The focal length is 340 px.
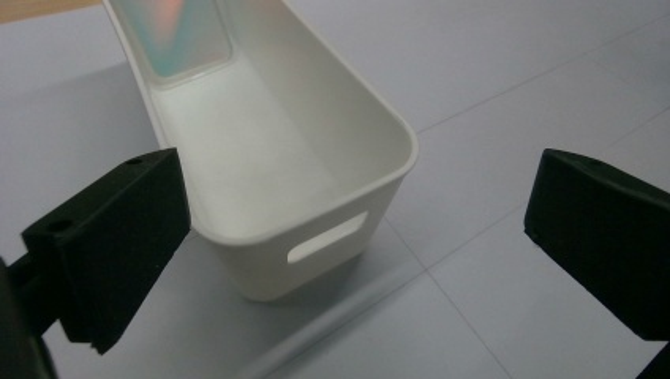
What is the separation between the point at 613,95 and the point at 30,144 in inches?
19.46

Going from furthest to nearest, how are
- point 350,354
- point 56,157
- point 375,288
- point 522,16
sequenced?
point 522,16 > point 56,157 > point 375,288 > point 350,354

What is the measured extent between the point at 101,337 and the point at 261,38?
0.242 metres

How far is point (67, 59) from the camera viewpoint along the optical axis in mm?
297

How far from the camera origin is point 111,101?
273mm

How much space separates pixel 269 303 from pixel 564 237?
0.513ft

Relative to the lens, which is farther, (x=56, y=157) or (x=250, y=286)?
(x=56, y=157)

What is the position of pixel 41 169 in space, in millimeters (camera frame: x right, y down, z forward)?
(-198, -13, 231)

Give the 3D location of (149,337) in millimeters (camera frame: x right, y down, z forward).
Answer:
(-97, 78, 179)

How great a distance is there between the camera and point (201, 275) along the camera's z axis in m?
0.200

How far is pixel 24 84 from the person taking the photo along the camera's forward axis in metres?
0.275

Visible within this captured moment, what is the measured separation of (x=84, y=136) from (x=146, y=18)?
10.3 cm

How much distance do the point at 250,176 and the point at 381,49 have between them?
0.638 feet

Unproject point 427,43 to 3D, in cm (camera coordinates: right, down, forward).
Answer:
(9.7, -15.0, 35.1)

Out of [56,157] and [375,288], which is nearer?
[375,288]

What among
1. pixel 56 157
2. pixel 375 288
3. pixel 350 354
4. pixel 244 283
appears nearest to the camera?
pixel 244 283

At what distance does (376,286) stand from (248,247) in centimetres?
11.1

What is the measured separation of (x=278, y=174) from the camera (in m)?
0.243

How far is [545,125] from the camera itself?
0.293m

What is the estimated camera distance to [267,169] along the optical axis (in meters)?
0.245

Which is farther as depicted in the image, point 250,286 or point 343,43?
point 343,43

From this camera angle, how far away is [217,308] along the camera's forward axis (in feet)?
0.624

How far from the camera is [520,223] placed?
9.32 inches
